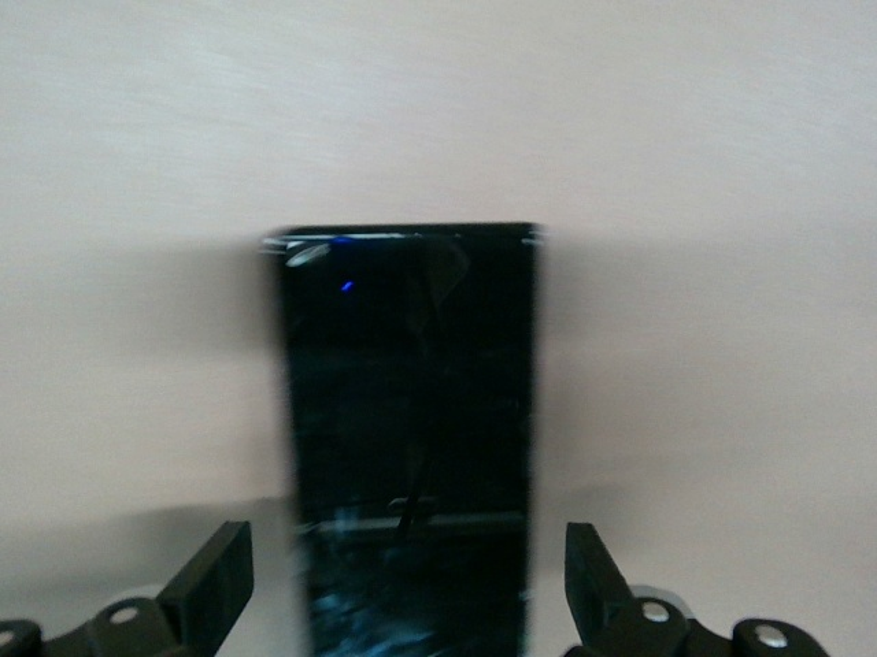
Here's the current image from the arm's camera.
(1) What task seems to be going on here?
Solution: The gripper seems to be lining up with a dark, glossy rectangular object, perhaps to pick it up.
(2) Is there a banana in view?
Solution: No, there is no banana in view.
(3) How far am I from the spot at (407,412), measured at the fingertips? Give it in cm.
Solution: 4.5 cm.
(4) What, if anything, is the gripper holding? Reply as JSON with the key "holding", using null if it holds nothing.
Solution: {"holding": null}
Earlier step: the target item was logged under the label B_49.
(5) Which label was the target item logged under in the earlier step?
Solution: B_49
